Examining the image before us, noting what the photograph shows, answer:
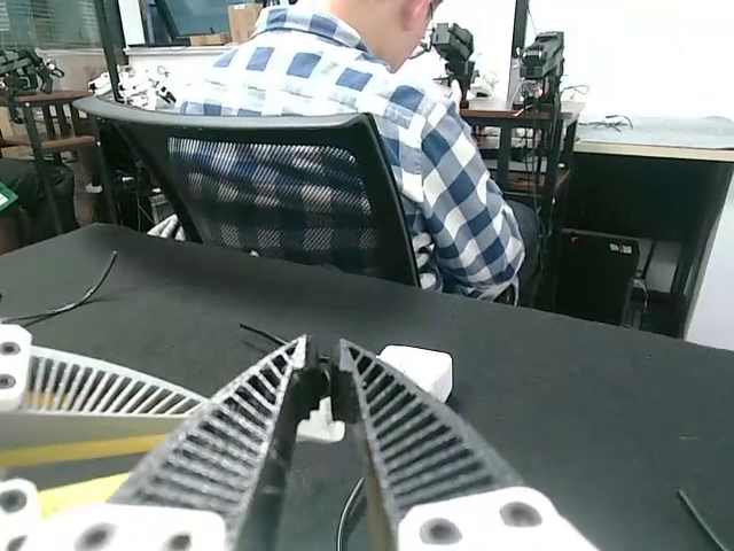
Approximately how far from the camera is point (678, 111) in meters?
1.581

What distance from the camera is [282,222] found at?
2.056 feet

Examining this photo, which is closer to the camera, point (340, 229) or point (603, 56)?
point (340, 229)

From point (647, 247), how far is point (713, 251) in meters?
0.233

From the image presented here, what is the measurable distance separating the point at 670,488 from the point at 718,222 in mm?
1393

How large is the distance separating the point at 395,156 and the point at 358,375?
48.0cm

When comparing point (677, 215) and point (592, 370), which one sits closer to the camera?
point (592, 370)

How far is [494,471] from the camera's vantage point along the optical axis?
0.084m

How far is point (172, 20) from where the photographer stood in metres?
2.469

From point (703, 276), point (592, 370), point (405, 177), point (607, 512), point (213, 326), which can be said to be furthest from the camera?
point (703, 276)

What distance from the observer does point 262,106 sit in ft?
2.004

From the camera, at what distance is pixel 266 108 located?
0.607 metres

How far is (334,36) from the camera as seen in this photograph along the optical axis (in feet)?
2.085

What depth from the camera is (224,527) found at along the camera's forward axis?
7.1 cm

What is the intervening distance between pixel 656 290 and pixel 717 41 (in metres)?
0.755

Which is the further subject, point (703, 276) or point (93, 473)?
point (703, 276)

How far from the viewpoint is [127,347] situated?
415mm

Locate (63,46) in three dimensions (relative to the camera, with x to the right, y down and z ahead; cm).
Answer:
(-147.7, -110.6, 260.3)

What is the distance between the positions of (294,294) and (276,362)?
0.374m

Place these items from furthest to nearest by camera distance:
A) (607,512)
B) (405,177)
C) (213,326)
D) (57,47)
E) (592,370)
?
(57,47)
(405,177)
(213,326)
(592,370)
(607,512)

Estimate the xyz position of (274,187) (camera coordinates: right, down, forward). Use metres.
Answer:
(-0.098, -0.093, 0.598)

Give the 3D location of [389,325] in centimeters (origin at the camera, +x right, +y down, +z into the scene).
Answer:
(2.4, 4.7, 42.6)
